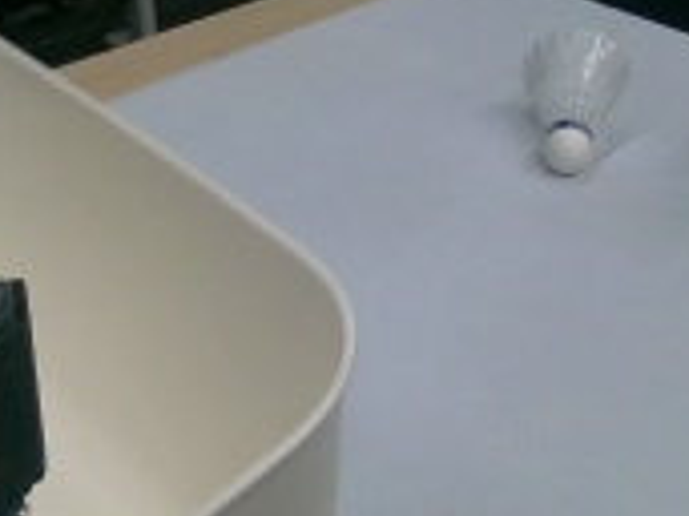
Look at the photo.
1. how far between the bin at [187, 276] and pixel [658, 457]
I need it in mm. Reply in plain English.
The vector from the bin at [187, 276] to pixel [658, 457] has a length of 202 mm.
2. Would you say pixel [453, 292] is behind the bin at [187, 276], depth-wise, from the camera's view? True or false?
true
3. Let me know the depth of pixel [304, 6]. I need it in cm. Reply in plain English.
The distance from the camera to pixel [304, 6] is 70.3 cm.
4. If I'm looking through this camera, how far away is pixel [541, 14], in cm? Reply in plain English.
The range from the camera to pixel [541, 14] is 66.1 cm.
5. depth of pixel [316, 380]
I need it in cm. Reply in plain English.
The distance from the camera to pixel [316, 380] is 18.9 cm.
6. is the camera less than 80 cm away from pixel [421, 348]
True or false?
true
